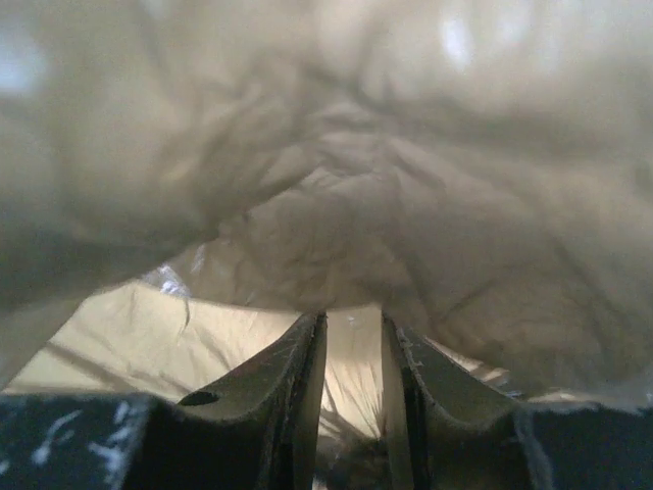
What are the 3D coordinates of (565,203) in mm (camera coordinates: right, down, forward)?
(85, -15, 150)

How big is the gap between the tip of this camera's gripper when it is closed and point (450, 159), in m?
0.06

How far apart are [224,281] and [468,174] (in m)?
0.11

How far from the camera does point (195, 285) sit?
194 mm

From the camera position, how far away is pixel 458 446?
0.04 metres

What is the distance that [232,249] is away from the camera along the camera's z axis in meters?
0.19

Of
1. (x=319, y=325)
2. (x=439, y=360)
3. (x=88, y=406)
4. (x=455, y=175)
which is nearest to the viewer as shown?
(x=88, y=406)

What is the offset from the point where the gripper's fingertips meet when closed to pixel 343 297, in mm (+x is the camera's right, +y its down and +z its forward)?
(-2, 0, 31)

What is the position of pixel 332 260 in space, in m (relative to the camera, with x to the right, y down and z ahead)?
(0.003, 0.006, 0.176)

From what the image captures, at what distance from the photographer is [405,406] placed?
0.08m

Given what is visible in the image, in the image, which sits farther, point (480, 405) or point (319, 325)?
point (319, 325)

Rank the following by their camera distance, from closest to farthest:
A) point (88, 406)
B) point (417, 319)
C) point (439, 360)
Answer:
point (88, 406)
point (439, 360)
point (417, 319)

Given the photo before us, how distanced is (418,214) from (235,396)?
0.11 m

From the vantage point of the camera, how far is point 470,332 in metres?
0.17

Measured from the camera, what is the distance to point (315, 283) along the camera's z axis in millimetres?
180

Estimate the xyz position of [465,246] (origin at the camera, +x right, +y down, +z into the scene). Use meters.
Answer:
(0.052, 0.001, 0.161)

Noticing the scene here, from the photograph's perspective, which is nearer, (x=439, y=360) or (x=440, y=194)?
(x=439, y=360)

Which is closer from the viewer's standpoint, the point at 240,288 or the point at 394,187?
the point at 394,187

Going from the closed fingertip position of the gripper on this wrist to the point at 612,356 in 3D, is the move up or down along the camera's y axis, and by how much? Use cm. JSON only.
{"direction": "down", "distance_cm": 2.1}

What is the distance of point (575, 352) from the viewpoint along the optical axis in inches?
6.33

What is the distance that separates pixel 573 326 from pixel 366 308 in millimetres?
80

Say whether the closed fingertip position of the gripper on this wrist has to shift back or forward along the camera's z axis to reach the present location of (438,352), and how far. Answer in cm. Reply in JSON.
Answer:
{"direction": "back", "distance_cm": 5.2}

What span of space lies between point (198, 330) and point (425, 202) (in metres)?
0.11

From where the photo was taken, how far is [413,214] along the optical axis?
16.1 centimetres

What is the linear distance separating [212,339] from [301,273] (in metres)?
0.05

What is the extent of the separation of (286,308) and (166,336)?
0.05 metres

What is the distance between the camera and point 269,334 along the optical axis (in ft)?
0.60
